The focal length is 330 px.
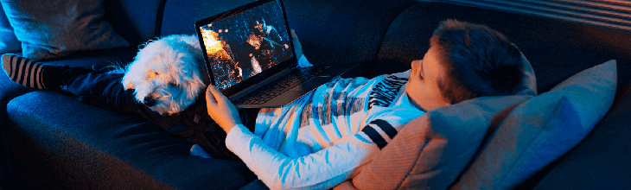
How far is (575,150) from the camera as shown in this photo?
2.33 feet

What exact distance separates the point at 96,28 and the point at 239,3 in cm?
100

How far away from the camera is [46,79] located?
159cm

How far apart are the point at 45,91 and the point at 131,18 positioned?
818 mm

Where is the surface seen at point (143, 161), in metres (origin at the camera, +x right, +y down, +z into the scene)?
(-0.60, 0.23, 1.13)

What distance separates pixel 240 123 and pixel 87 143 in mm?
616

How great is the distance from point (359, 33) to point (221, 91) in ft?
2.41

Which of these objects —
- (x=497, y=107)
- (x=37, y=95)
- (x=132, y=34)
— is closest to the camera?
(x=497, y=107)

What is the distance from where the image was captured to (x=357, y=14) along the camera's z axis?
1676 millimetres

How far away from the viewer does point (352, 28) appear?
5.42 feet

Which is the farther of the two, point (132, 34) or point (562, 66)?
point (132, 34)

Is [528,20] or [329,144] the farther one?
[528,20]

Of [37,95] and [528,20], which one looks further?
[37,95]

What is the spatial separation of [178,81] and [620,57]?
153cm

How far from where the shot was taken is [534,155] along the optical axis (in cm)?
68

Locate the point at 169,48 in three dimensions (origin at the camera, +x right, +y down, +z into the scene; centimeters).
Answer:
(-58, -18, 129)

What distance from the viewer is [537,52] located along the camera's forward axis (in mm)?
1174

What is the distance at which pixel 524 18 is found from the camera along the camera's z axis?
4.35ft

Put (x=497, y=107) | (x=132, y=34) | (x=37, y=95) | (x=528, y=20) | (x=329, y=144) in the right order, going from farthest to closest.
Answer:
(x=132, y=34)
(x=37, y=95)
(x=528, y=20)
(x=329, y=144)
(x=497, y=107)

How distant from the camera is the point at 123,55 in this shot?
6.86 ft

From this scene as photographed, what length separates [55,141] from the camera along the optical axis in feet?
4.38

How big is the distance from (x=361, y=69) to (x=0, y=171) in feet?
6.23

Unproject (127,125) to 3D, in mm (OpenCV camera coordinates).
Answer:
(-786, 128, 1364)
